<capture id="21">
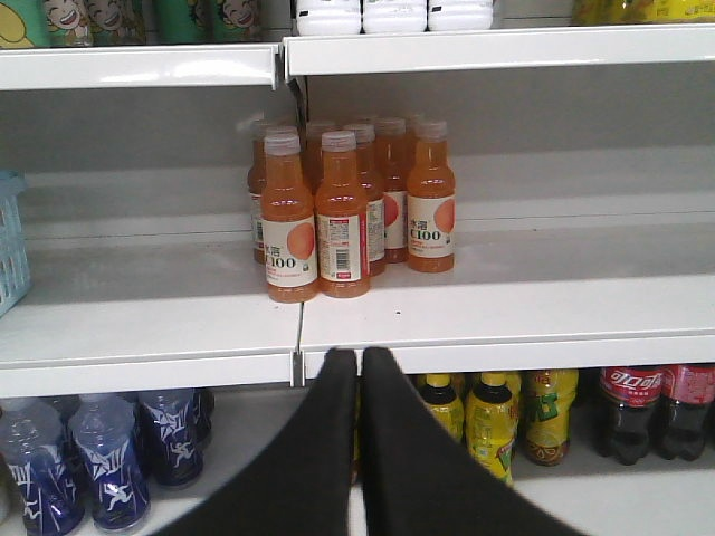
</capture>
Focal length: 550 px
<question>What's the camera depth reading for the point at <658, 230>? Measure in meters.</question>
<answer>0.868</answer>
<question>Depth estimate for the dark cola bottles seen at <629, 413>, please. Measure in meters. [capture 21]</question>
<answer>0.774</answer>
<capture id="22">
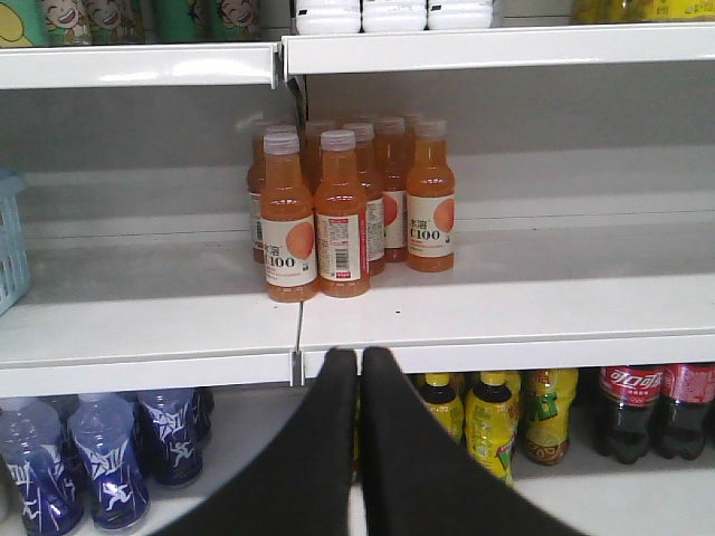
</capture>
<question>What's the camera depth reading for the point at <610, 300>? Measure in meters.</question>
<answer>0.649</answer>
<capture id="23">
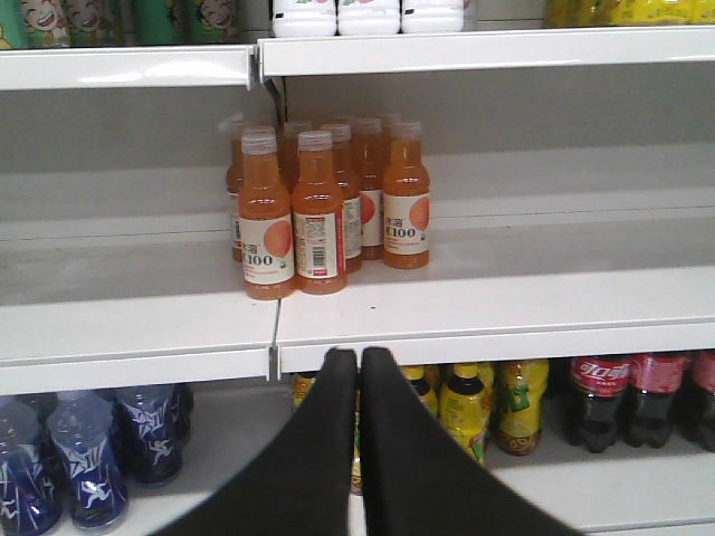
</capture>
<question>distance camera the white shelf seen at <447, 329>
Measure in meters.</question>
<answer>0.600</answer>
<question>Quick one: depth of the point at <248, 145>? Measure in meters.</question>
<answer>0.626</answer>
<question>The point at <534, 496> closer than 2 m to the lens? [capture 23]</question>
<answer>yes</answer>
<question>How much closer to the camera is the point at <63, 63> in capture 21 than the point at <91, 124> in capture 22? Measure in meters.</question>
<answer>0.365</answer>
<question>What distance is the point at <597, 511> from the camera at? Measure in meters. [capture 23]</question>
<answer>0.736</answer>
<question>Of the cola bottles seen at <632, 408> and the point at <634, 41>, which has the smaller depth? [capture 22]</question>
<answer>point at <634, 41></answer>
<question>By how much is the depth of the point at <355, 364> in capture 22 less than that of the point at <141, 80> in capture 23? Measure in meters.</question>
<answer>0.361</answer>
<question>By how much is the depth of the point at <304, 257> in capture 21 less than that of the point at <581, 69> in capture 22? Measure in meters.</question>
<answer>0.168</answer>
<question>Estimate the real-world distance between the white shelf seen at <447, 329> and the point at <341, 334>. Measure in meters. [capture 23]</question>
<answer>0.115</answer>
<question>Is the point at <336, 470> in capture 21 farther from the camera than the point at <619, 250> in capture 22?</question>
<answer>no</answer>
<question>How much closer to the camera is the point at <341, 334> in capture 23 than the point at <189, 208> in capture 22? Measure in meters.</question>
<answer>0.264</answer>
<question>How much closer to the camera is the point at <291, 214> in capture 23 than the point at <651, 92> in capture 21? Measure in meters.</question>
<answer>0.161</answer>
